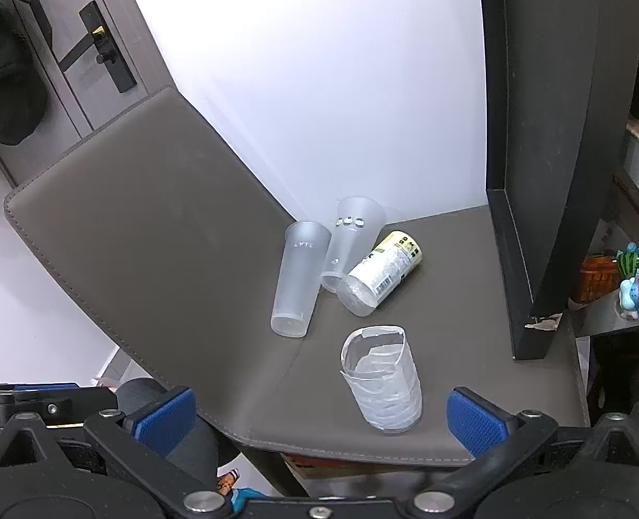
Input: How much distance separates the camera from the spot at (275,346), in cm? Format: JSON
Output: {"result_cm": 47.8}
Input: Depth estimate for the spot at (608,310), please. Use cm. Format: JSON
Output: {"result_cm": 28.4}
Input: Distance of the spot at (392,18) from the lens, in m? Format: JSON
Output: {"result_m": 0.426}
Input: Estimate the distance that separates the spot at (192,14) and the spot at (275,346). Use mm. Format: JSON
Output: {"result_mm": 501}
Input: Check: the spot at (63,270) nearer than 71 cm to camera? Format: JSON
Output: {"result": true}
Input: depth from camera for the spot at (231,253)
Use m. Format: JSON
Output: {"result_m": 0.530}
